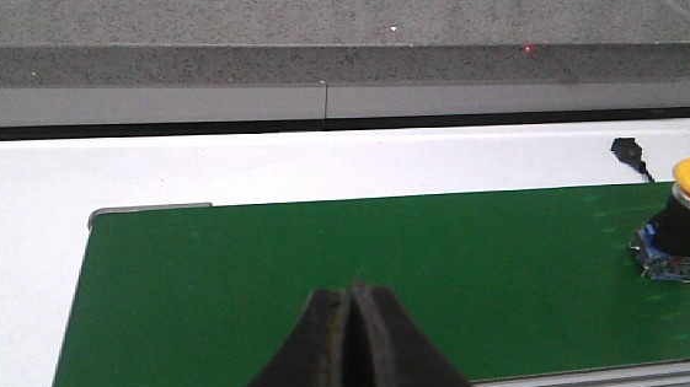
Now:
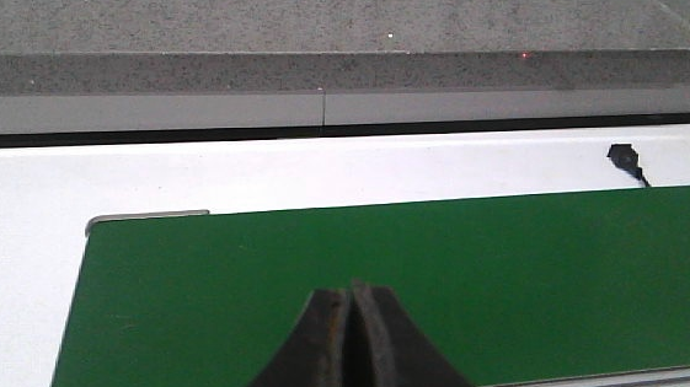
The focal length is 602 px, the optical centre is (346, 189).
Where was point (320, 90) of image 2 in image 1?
[322, 83]
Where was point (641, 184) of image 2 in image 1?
[644, 179]
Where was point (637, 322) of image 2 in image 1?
[640, 316]
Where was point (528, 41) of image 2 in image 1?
[531, 34]
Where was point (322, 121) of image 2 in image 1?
[324, 114]
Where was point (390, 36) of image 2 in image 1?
[393, 29]
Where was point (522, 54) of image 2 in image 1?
[525, 47]
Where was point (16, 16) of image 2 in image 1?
[18, 8]
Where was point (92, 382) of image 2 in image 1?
[95, 374]
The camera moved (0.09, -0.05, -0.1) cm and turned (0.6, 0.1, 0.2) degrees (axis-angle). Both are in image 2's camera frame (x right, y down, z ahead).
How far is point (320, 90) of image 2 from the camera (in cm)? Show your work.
Match in image 1: (322, 83)
Lens distortion: small
With the camera's turn undone = (322, 83) rotated by (-0.6, -0.1, -0.2) degrees = (321, 90)
Disparity in x = 321 − 320 = 1 px, too small to triangulate
Depth by eye ≈ 57.1 cm
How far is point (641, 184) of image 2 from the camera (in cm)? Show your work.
Match in image 1: (644, 179)
Lens distortion: small
With the camera's turn undone = (644, 179) rotated by (-0.6, -0.1, -0.2) degrees = (643, 184)
Disparity in x = 643 − 641 = 2 px, too small to triangulate
Depth by eye ≈ 57.3 cm
